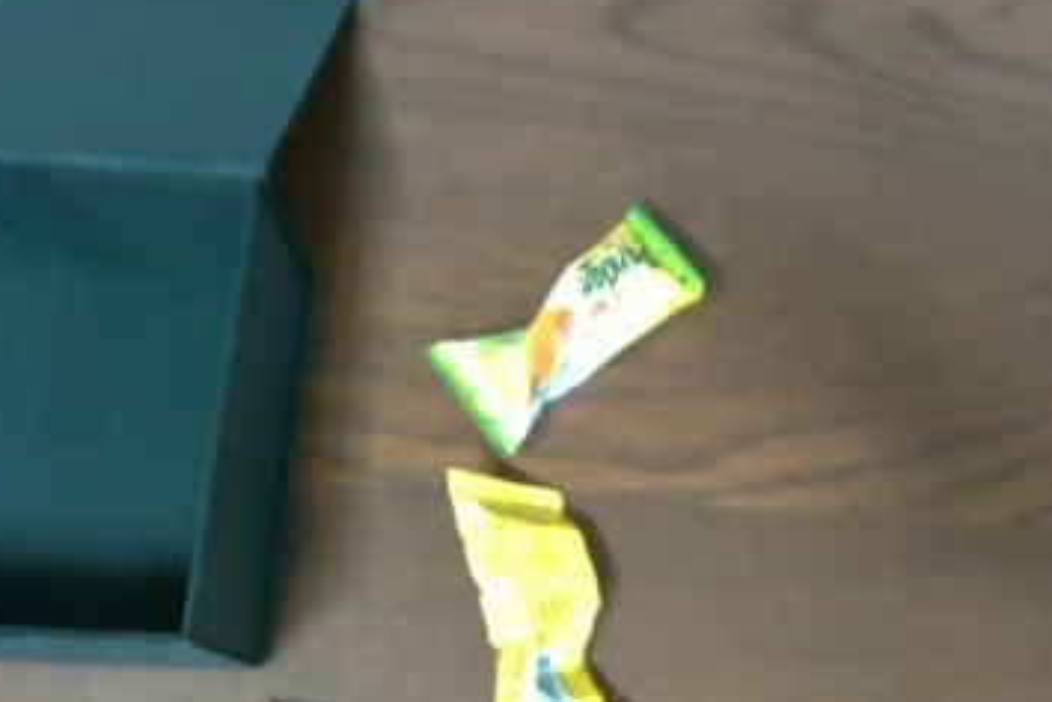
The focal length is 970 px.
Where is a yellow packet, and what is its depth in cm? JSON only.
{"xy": [527, 551], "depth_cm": 38.6}
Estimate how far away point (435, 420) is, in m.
0.431
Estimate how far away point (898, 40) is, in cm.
51.6
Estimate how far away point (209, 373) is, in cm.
42.1
